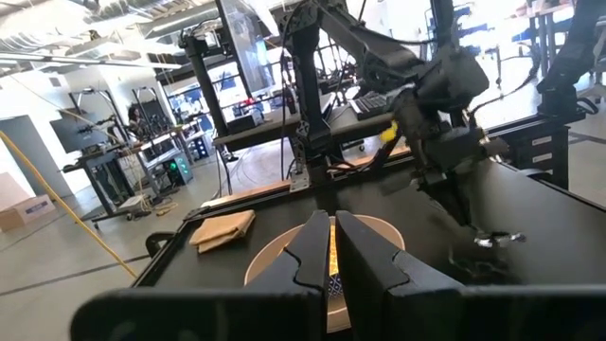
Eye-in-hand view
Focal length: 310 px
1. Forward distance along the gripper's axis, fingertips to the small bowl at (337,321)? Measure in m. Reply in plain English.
0.162 m in the pointing direction.
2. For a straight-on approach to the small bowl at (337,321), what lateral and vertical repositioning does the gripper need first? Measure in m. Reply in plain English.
0.024 m right and 0.211 m down in the tool frame.
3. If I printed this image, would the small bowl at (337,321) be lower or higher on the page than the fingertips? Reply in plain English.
The small bowl at (337,321) is lower in the image.
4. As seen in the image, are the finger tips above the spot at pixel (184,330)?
Yes.
